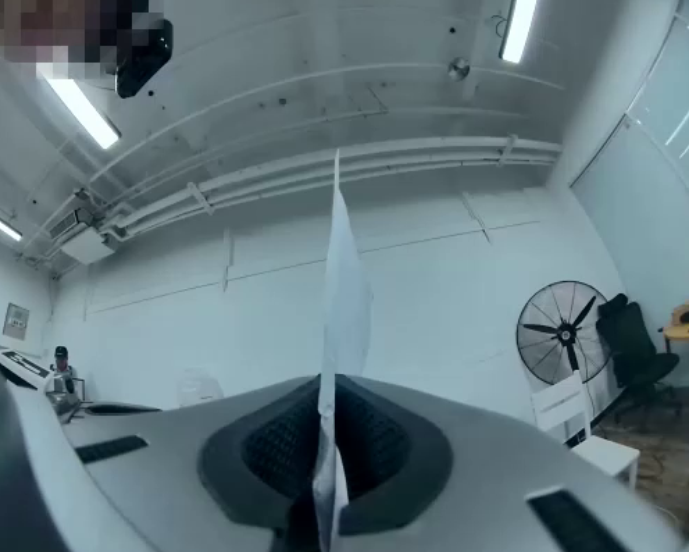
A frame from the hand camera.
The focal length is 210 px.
What's the depth to the spot at pixel <266, 232>?
2.06 m.
Taking the spot at pixel <421, 348> as the closer one, how much farther is the spot at pixel <495, 241>?
0.33 m.
I'd like the distance from the camera to the spot at pixel <247, 367>.
1.51 m.
The spot at pixel <475, 287> is less than 3 m from camera, true? Answer yes or no.
Yes.
From where this photo was taken, how far away is the spot at pixel <370, 113>?
1.71 m.
So is the spot at pixel <195, 106> further from the camera than 3 m, would you say? Answer yes or no.
No.
Could you tell me how far apart the spot at pixel <266, 232> and the spot at pixel <370, 113> really are?
1.58 m.
